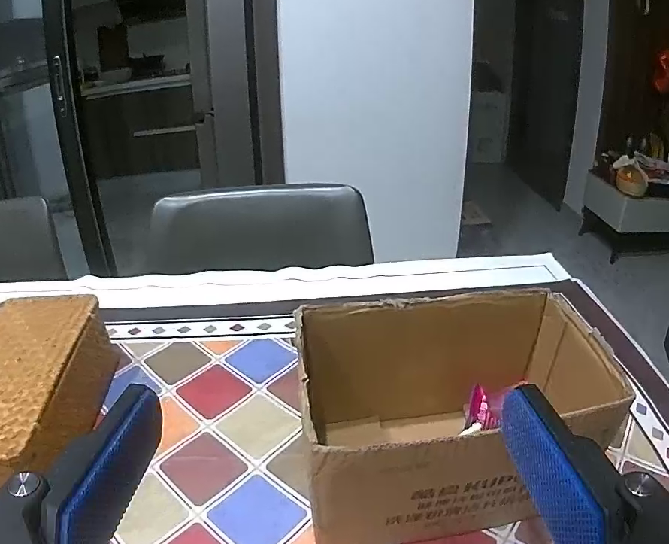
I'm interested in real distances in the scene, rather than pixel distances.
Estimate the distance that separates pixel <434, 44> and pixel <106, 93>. 2675 mm
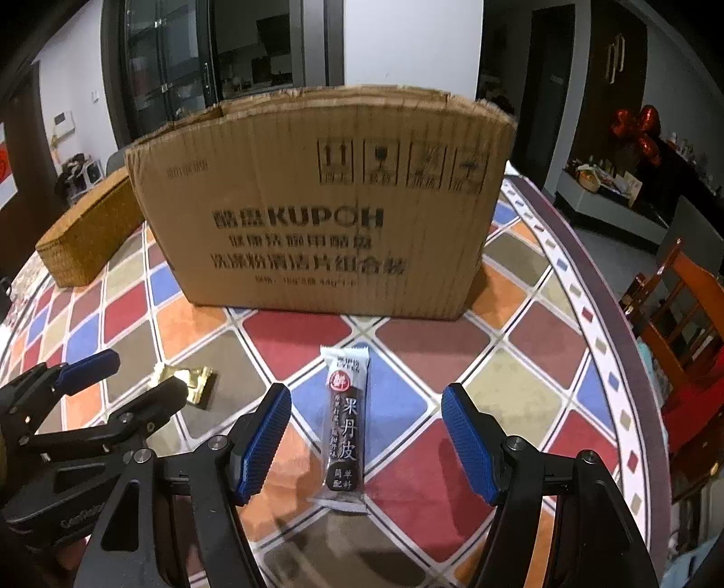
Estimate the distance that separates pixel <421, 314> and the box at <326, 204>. 108 mm
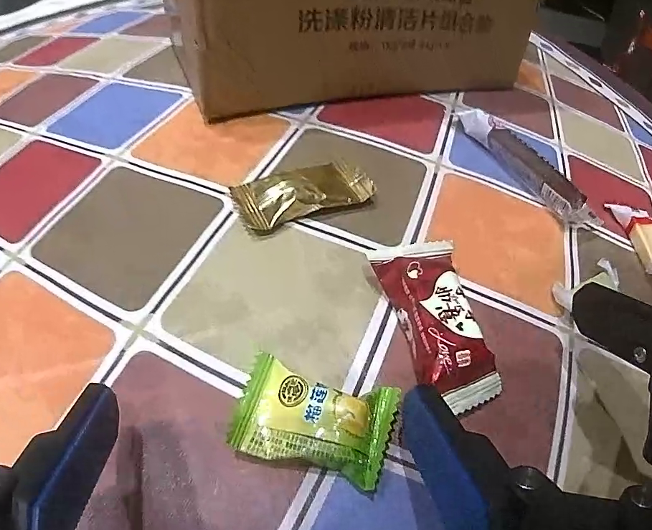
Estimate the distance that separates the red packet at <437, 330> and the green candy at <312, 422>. 48 mm
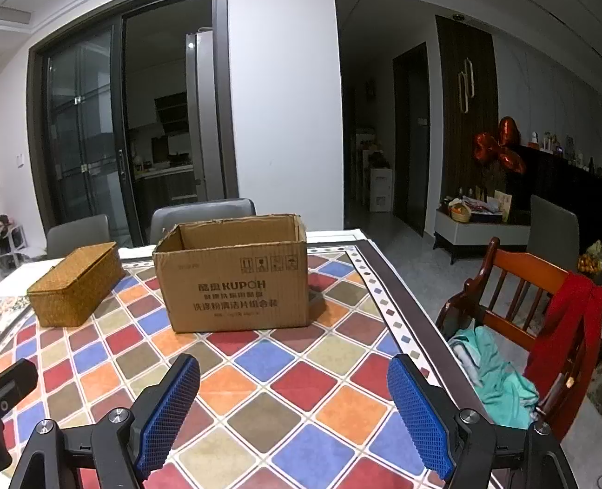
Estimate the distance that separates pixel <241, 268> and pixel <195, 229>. 177 mm
